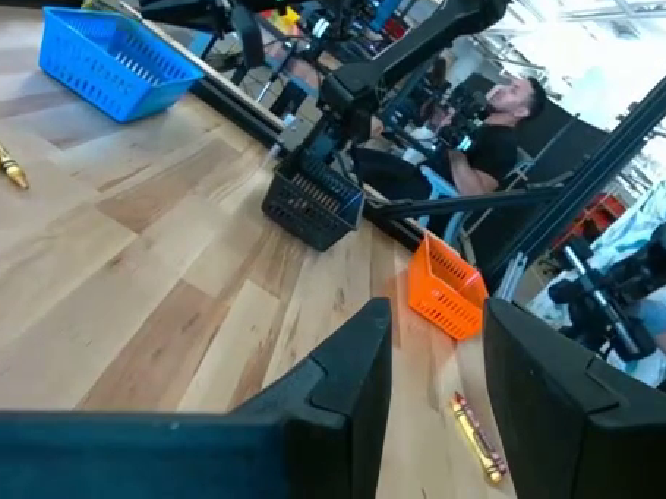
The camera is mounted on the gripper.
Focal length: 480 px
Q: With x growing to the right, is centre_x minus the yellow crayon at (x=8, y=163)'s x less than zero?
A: no
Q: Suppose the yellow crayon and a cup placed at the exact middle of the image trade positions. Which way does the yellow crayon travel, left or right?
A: right
